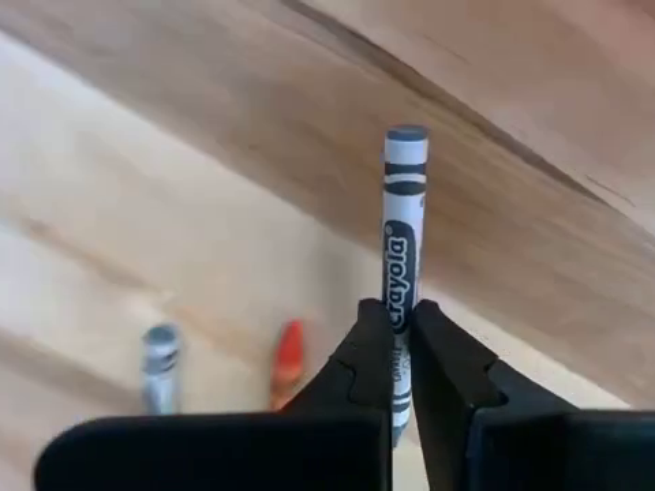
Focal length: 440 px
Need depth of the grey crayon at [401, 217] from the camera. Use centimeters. 9.1
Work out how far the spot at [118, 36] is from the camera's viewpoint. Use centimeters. 10.4
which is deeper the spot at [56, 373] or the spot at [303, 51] spot at [56, 373]
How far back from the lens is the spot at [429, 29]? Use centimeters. 9.3
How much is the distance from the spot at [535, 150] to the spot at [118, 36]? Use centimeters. 10.0
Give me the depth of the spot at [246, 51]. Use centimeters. 10.1
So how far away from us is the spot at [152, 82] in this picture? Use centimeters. 10.8
